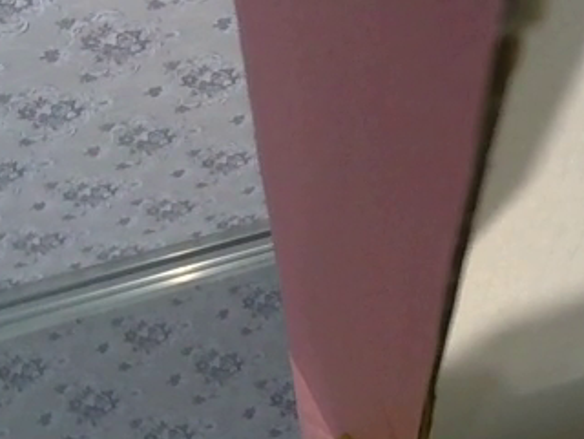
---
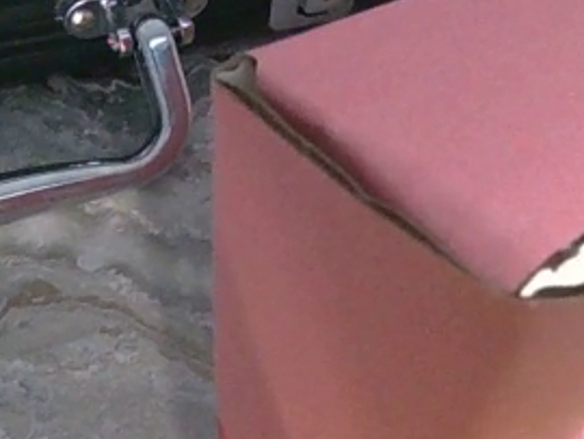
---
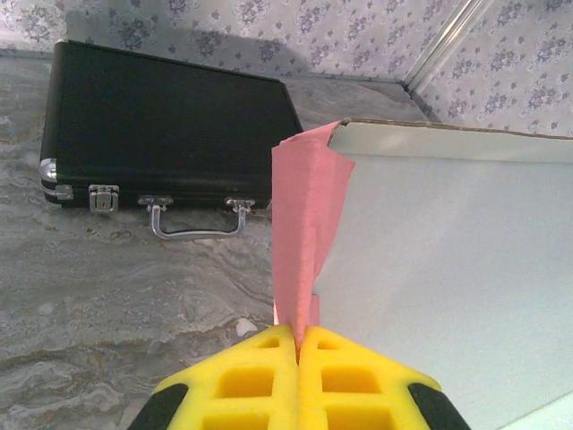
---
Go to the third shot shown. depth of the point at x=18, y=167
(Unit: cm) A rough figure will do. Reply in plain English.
The distance between the lens and the point at x=18, y=167 is 36 cm.
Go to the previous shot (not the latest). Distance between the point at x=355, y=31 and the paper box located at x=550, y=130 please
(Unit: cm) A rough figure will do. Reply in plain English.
The paper box located at x=550, y=130 lies at a distance from the point at x=355, y=31 of about 2 cm.
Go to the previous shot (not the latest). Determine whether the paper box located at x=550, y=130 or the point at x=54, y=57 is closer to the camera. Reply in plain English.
Of the paper box located at x=550, y=130 and the point at x=54, y=57, the shallower in depth is the paper box located at x=550, y=130.
